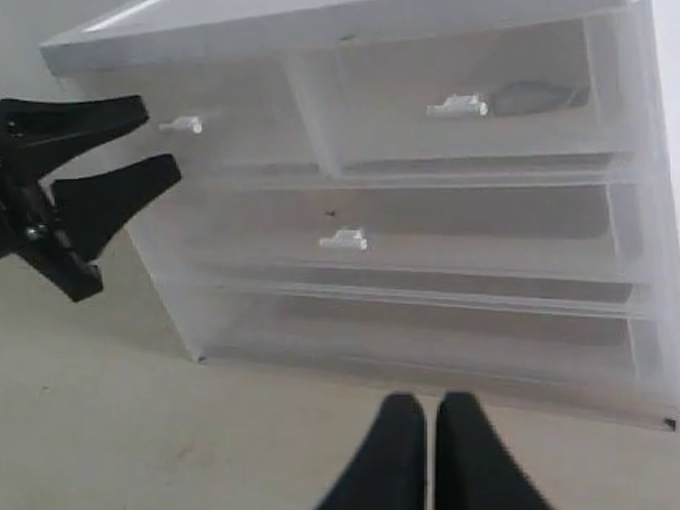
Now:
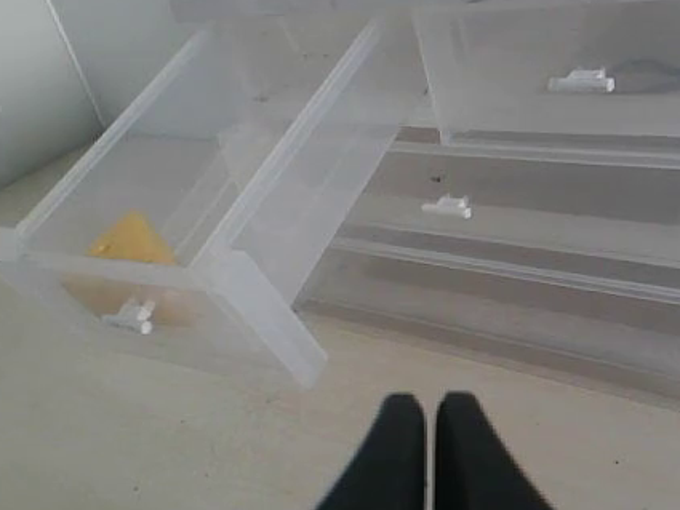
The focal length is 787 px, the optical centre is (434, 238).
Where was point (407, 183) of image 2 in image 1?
[302, 219]
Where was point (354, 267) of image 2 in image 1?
[260, 308]
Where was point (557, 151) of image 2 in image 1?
[442, 176]
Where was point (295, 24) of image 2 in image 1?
[172, 70]
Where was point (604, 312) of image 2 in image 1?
[506, 329]
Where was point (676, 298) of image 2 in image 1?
[568, 309]
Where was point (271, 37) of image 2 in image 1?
[149, 84]
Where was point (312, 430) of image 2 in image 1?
[225, 480]
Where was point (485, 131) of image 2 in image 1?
[372, 163]
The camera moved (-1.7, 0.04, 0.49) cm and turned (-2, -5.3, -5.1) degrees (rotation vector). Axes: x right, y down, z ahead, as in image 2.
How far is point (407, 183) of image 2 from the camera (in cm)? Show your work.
Match in image 1: (302, 219)
Lens distortion: small
Without the rotation = (302, 219) rotated by (2, 5.3, 5.1) degrees = (379, 184)
Disparity in x = 379 − 407 = -28 px
Pixels from centre = 379 − 434 = -55 px
Depth = (focal length × move right − pixels from centre × move ahead) / disparity = (787 × (-1.7) − (-55) × 0.49) / (-28) = (-1337.9 − (-26.95)) / (-28) = -1310.95 / (-28) = 46.8 cm
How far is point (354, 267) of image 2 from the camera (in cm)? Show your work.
Match in image 1: (260, 308)
Lens distortion: small
Without the rotation = (260, 308) rotated by (2, 5.3, 5.1) degrees = (331, 267)
Disparity in x = 331 − 354 = -23 px
Pixels from centre = 331 − 434 = -103 px
Depth = (focal length × move right − pixels from centre × move ahead) / disparity = (787 × (-1.7) − (-103) × 0.49) / (-23) = (-1337.9 − (-50.47)) / (-23) = -1287.43 / (-23) = 56.0 cm
